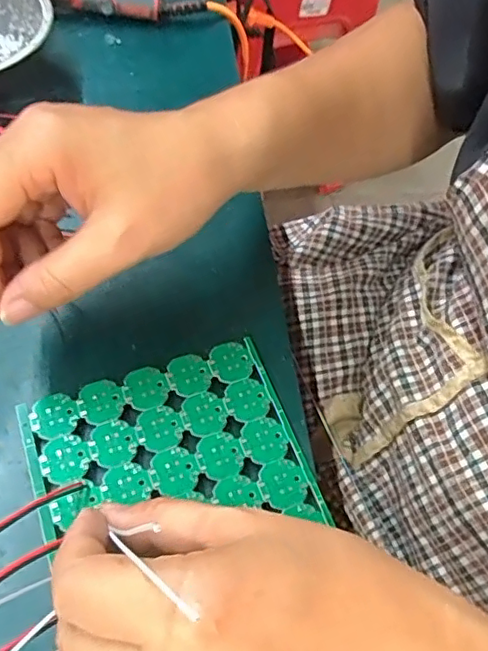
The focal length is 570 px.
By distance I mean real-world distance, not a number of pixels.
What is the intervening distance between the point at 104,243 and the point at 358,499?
0.732ft

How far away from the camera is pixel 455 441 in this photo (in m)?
0.308

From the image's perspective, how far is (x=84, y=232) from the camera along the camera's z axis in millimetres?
224

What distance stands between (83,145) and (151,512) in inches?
5.53

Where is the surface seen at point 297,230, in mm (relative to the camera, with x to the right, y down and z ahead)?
(42, -75, 460)

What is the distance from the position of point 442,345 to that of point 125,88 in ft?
0.898

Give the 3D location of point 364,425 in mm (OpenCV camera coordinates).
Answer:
(74, 63, 360)

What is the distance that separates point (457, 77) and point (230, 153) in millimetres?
133

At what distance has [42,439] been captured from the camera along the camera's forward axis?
25.7 cm

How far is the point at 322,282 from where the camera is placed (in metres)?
0.404

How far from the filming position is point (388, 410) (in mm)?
345

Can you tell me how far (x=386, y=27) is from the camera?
1.108 ft

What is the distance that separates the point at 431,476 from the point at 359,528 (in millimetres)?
58

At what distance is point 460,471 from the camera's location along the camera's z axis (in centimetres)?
30.1

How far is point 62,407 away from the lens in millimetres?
266

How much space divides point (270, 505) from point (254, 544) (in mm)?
77

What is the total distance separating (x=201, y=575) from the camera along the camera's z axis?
16.3 centimetres

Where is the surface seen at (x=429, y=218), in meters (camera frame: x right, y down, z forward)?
(0.141, -0.081, 0.446)
